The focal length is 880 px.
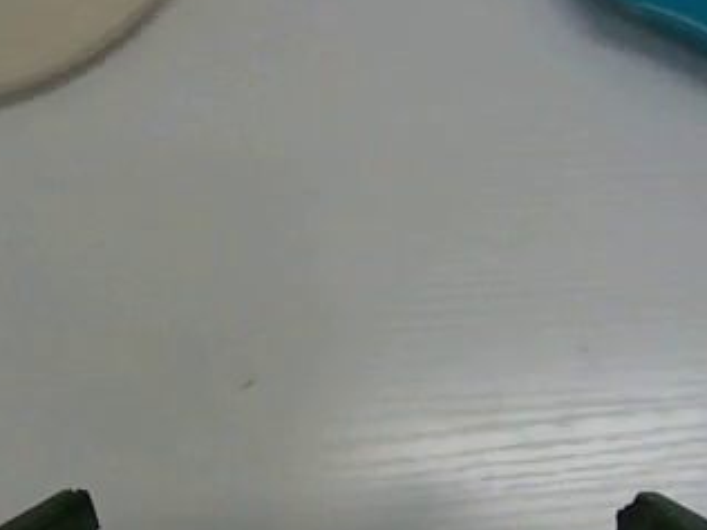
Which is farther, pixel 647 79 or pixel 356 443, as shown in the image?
pixel 647 79

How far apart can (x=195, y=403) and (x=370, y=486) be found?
0.215ft

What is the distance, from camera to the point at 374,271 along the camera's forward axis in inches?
12.11

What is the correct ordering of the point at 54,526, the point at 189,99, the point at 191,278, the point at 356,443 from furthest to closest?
the point at 189,99 > the point at 191,278 > the point at 356,443 > the point at 54,526

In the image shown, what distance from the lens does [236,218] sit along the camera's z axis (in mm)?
316

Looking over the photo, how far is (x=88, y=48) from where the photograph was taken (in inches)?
13.03

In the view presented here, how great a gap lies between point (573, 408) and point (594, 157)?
90 mm

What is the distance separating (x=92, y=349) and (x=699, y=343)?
0.681 feet

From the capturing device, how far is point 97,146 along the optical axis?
1.071 ft

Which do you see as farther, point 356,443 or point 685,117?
point 685,117

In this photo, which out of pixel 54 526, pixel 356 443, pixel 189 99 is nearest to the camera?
pixel 54 526

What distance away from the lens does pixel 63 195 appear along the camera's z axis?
0.321m

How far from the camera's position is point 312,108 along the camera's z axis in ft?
1.072

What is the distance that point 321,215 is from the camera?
0.314 meters

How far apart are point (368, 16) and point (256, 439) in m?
0.160

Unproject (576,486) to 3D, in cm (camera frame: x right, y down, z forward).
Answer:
(7.4, 7.3, 28.3)

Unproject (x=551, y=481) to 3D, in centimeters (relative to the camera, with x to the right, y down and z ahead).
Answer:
(6.5, 7.2, 28.3)

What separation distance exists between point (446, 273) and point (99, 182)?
128 millimetres

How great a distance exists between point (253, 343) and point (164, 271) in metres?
0.041

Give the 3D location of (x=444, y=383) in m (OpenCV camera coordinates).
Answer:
(0.030, 0.040, 0.295)

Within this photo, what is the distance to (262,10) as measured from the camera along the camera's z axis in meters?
0.339

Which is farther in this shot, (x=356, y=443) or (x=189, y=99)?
(x=189, y=99)

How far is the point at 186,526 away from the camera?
0.934ft
